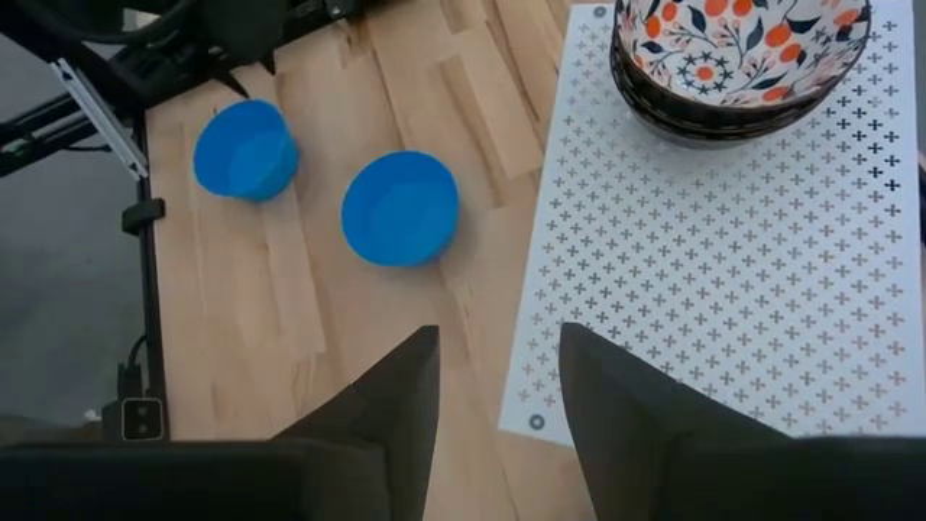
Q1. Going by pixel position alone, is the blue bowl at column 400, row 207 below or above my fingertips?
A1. above

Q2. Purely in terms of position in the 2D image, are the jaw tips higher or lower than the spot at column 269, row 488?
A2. higher

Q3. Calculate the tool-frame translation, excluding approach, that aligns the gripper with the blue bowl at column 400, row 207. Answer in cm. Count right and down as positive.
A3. -7, 6

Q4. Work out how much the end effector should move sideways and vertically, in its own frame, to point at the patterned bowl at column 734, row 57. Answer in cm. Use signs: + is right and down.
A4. 16, -7

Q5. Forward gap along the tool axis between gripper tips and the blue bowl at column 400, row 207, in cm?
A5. 39

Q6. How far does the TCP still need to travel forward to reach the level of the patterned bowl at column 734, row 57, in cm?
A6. 21

